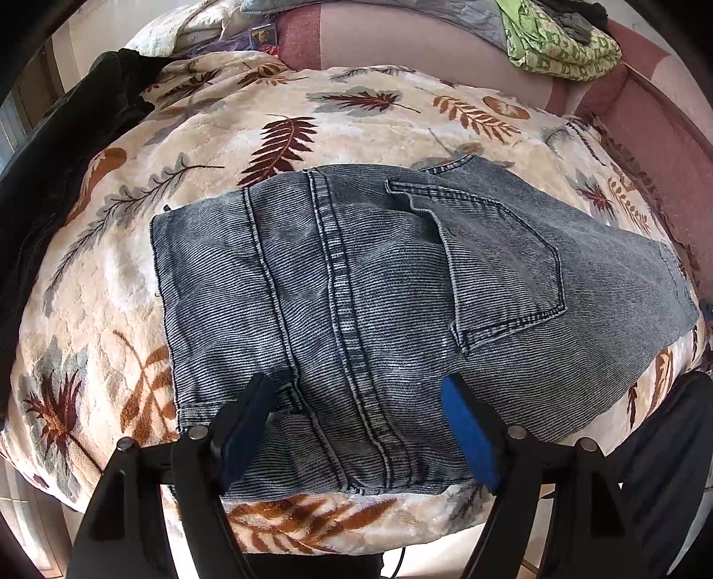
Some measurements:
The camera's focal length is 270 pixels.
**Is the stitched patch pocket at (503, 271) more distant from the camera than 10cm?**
yes

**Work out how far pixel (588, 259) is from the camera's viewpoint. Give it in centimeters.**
Pixel (588, 259) sits about 16.7cm away.

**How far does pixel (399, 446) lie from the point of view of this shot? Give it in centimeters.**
Maybe 10.0cm.

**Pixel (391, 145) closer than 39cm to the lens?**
yes

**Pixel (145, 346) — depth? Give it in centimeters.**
The depth is 12.7cm.

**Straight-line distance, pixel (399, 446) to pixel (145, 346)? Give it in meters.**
Roughly 0.149m.

